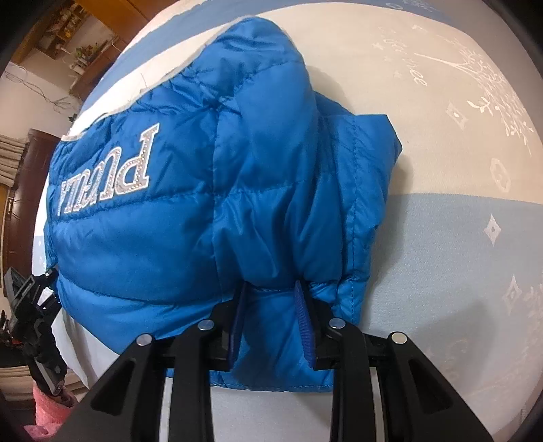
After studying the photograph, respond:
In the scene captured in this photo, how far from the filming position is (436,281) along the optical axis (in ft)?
0.332

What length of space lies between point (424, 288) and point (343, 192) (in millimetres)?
81

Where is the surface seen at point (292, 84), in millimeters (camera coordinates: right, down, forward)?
(10, -77, 90)

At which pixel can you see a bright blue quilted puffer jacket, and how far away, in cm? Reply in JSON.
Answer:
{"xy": [210, 190], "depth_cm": 10.4}

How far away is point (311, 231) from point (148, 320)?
0.372 feet

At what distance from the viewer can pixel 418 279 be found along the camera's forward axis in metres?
0.106

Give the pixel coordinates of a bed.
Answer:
(458,238)

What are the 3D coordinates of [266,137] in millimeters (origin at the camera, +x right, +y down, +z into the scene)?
(-3, -45, 94)

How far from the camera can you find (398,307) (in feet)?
0.353

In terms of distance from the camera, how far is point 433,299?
0.100 metres

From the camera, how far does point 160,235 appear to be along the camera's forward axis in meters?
0.102

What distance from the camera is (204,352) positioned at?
0.063m

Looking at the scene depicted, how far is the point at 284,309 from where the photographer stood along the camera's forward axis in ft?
0.353

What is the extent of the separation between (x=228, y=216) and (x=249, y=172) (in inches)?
0.94

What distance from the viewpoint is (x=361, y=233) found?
9.6 centimetres

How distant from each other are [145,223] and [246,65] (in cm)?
11.2
